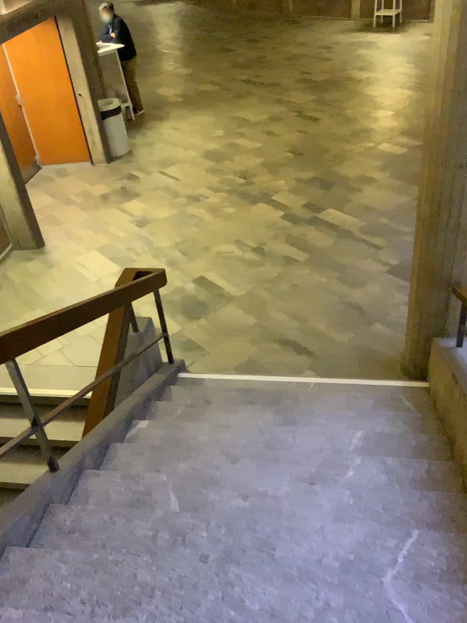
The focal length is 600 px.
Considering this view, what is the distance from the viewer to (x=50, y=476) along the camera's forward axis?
2.91m

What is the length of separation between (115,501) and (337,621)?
1240 mm

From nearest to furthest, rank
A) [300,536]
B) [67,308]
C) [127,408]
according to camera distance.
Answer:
1. [300,536]
2. [67,308]
3. [127,408]

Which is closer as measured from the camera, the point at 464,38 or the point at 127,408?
the point at 464,38

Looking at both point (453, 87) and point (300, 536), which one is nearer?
point (300, 536)

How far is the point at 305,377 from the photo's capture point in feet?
15.3

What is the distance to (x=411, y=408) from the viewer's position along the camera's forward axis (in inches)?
157

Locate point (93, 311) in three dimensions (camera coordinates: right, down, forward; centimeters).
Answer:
(-74, 0, 319)

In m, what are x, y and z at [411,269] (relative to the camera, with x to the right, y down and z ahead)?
(1.23, -0.29, 4.16)

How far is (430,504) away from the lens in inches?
108

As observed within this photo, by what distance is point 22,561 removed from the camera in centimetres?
240

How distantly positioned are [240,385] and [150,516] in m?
1.85

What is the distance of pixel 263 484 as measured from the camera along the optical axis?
2.99 meters

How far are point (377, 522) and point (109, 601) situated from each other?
45.8 inches

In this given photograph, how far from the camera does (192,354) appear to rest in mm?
4877

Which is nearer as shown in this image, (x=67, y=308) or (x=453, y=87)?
(x=67, y=308)

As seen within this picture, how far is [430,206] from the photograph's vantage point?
379 cm

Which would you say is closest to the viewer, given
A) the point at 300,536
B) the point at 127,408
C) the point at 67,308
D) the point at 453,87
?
the point at 300,536

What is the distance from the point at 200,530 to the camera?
8.50 ft

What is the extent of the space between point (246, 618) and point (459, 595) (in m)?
0.77

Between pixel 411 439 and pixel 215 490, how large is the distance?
1266 mm

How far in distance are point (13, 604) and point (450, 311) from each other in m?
3.13

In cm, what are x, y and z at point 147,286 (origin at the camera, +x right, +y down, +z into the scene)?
(-55, -16, 383)
